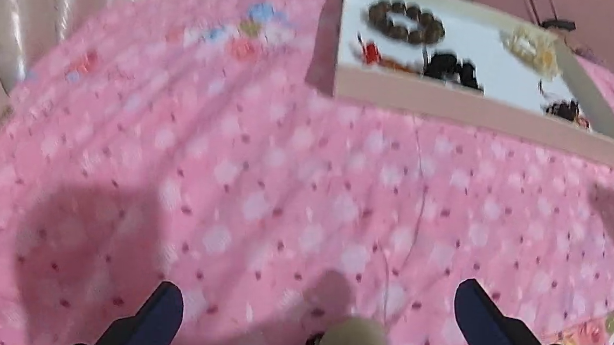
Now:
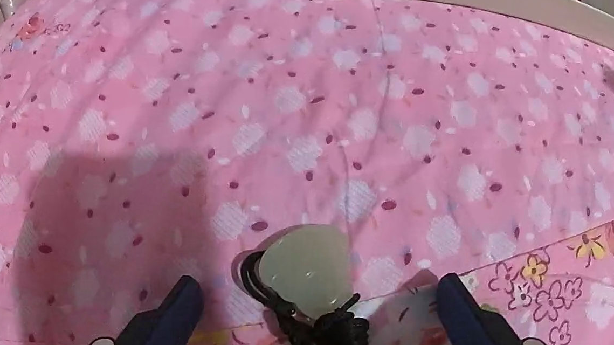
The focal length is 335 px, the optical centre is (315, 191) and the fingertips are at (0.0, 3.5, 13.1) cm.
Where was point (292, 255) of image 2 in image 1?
[344, 339]
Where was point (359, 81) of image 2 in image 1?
[400, 200]
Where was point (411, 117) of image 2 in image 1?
[438, 236]
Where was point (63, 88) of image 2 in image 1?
[135, 148]
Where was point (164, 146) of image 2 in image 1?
[236, 231]
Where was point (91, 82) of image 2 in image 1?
[161, 148]
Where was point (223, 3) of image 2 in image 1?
[287, 99]
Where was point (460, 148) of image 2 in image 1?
[473, 264]
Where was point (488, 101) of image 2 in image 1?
[498, 224]
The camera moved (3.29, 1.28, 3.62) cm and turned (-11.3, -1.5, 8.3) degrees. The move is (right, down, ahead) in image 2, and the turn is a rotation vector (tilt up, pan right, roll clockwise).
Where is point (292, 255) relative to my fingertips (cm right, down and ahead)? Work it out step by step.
In image 1: (344, 339)
Lens distortion: small
Corrected for the turn = (344, 339) rotated by (11.3, 1.5, -8.3) degrees = (366, 260)
Disparity in x = 366 − 292 = 74 px
Pixels from centre = 366 − 315 = 51 px
Depth = (focal length × move right − pixels from centre × move ahead) ÷ disparity = (335 × 3.29 − 51 × 3.62) ÷ 74 = (1102.15 − 184.62) ÷ 74 = 917.53 ÷ 74 = 12.4 cm
Right of the camera = (x − centre x) × depth ÷ focal length = (292 − 315) × 12.4 ÷ 335 = -0.9 cm
Down from the camera = (y − centre y) × depth ÷ focal length = (255 − 191) × 12.4 ÷ 335 = 2.4 cm
Offset = (right, down, depth) − fingertips = (-0.9, 2.4, 12.4) − (0.0, 3.5, 13.1) = (-0.9, -1.1, -0.7) cm
If I closed now, would that point be between the fingertips? maybe
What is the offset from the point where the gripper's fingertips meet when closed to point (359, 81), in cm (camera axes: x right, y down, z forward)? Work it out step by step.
In image 1: (400, 200)
Lens distortion: small
Corrected for the turn = (400, 200) rotated by (11.3, 1.5, -8.3) degrees = (407, 120)
Disparity in x = 407 − 359 = 48 px
Pixels from centre = 407 − 315 = 92 px
Depth = (focal length × move right − pixels from centre × move ahead) ÷ disparity = (335 × 3.29 − 92 × 3.62) ÷ 48 = (1102.15 − 333.04) ÷ 48 = 769.11 ÷ 48 = 16.0 cm
Right of the camera ≈ 2.2 cm
Down from the camera ≈ -5.5 cm
Offset = (right, down, depth) − fingertips = (2.2, -5.5, 16.0) − (0.0, 3.5, 13.1) = (2.2, -9.0, 2.9) cm
If I closed now, would that point be between the fingertips? no
